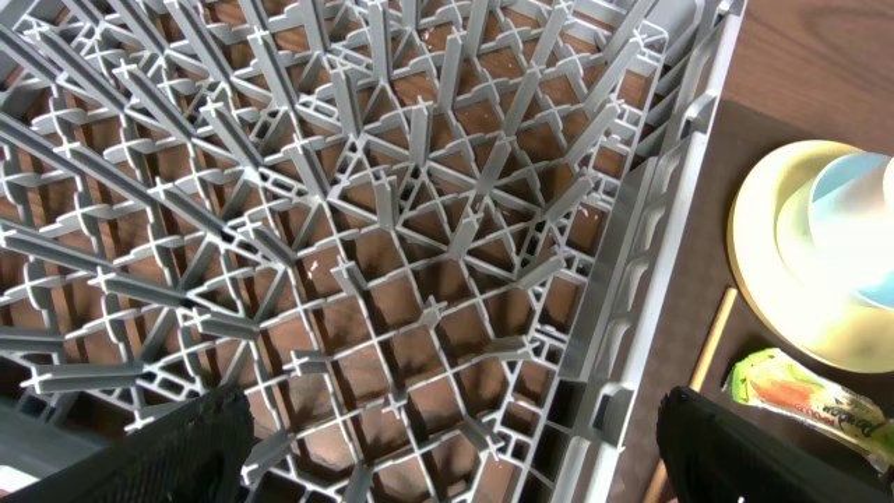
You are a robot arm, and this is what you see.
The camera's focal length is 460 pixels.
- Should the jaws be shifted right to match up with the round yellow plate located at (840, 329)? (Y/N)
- Y
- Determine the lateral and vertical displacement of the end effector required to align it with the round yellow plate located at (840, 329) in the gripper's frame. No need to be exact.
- It's 30 centimetres to the right and 14 centimetres down.
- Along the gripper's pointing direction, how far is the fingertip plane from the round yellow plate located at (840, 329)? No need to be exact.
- About 22 centimetres along the axis.
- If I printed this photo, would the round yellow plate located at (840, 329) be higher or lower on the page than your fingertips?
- The round yellow plate located at (840, 329) is higher in the photo.
